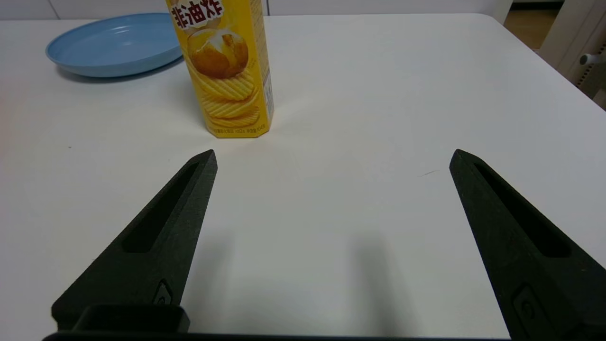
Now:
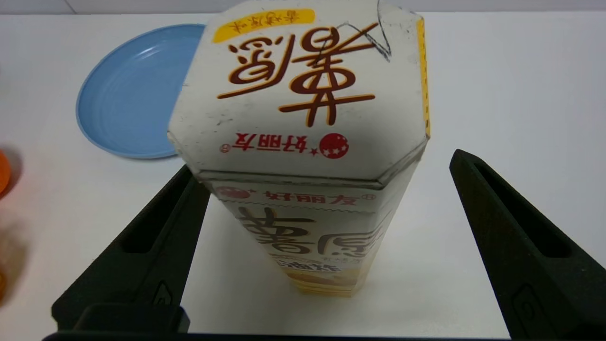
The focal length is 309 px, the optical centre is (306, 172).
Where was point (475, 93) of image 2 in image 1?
[367, 47]
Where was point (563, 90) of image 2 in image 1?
[428, 45]
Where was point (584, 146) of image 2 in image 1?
[441, 67]
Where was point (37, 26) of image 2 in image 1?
[25, 24]
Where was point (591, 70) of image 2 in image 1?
[447, 37]
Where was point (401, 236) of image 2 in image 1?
[303, 109]
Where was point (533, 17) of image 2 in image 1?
[410, 17]
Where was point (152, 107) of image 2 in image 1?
[115, 57]
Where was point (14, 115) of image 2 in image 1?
out of view
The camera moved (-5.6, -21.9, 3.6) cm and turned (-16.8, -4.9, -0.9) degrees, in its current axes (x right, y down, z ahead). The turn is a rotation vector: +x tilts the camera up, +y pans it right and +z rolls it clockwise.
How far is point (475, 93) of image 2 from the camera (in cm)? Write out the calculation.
Same point in image 1: (367, 47)
Lens distortion: small
Corrected for the turn = (367, 47) rotated by (16.8, 4.9, 0.9) degrees = (413, -80)
Disparity in y = -80 − 93 = -173 px
Pixels from centre = -80 − 172 = -252 px
Depth = (focal length × move down − pixels from centre × move ahead) / disparity = (309 × (-21.9) − (-252) × 3.6) / (-173) = (-6767.1 − (-907.2)) / (-173) = -5859.9 / (-173) = 33.9 cm
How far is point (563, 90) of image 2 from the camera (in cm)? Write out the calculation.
Same point in image 1: (428, 45)
Lens distortion: small
Corrected for the turn = (428, 45) rotated by (16.8, 4.9, 0.9) degrees = (491, -86)
Disparity in y = -86 − 90 = -176 px
Pixels from centre = -86 − 172 = -258 px
Depth = (focal length × move down − pixels from centre × move ahead) / disparity = (309 × (-21.9) − (-258) × 3.6) / (-176) = (-6767.1 − (-928.8)) / (-176) = -5838.3 / (-176) = 33.2 cm
